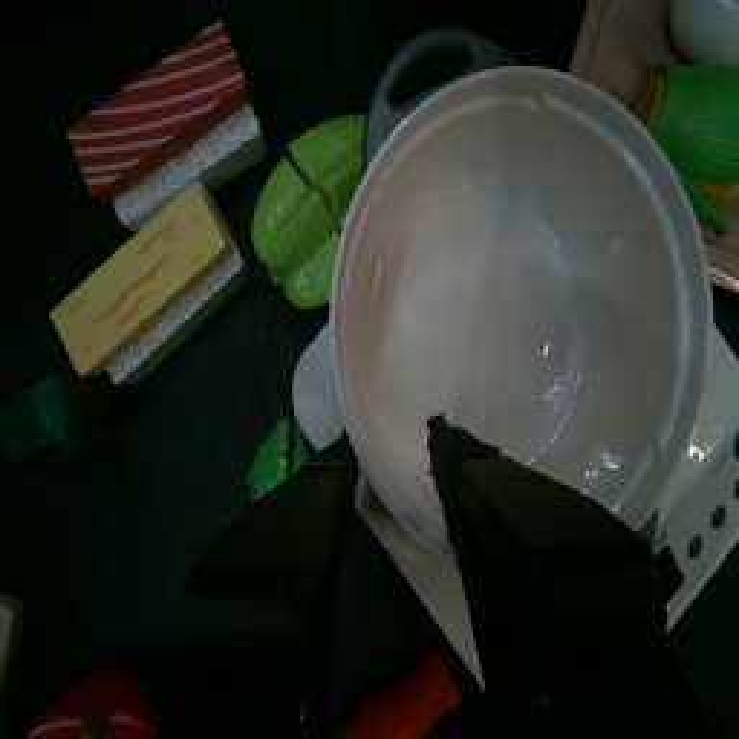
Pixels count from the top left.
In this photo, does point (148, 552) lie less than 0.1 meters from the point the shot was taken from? no
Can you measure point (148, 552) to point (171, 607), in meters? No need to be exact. 0.02
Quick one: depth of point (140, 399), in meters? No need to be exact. 0.22
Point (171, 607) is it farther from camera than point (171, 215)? yes
